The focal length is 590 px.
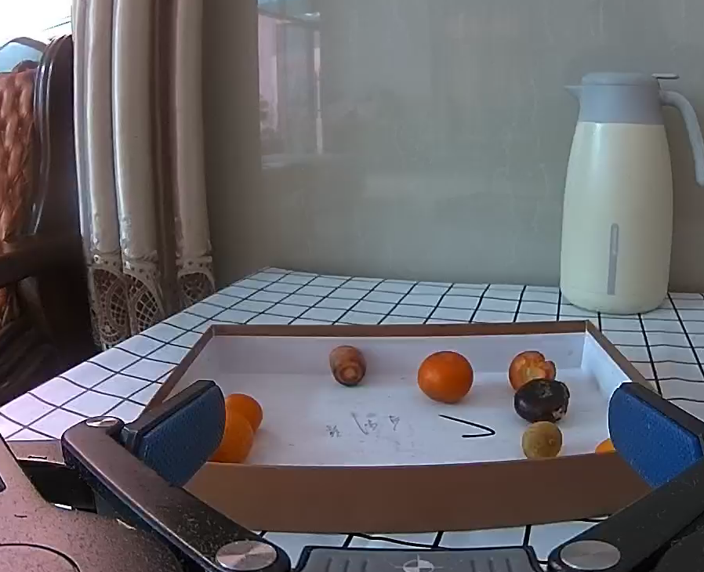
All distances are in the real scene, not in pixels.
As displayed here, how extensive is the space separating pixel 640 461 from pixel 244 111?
83.8cm

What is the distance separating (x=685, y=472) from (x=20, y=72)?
1092mm

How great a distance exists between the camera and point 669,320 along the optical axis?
0.592 meters

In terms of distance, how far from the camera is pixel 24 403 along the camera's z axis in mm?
451

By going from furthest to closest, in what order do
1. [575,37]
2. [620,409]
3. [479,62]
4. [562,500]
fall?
1. [479,62]
2. [575,37]
3. [562,500]
4. [620,409]

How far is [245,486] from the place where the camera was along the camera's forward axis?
11.90 inches

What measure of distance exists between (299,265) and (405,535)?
615 mm

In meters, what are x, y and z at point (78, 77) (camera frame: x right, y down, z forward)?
(-0.424, -0.306, 0.785)

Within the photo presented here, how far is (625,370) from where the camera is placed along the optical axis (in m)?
0.400

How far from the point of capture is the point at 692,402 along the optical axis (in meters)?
0.412

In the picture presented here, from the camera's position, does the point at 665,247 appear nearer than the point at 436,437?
No

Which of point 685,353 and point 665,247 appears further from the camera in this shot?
point 665,247

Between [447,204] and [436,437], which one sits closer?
[436,437]

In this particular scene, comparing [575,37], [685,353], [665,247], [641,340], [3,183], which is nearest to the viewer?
[685,353]

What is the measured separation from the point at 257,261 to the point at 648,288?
574 mm

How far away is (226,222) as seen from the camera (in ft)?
3.008

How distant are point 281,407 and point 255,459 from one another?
7.6 cm

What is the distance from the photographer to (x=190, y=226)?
2.787 ft

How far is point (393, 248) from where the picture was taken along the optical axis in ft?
2.706

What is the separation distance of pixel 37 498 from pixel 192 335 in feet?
1.835

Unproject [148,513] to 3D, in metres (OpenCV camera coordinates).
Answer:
(-0.028, 0.031, 0.073)

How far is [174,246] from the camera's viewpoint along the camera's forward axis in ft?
2.816

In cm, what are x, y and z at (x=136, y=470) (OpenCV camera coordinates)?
(-3.4, 2.9, 8.4)
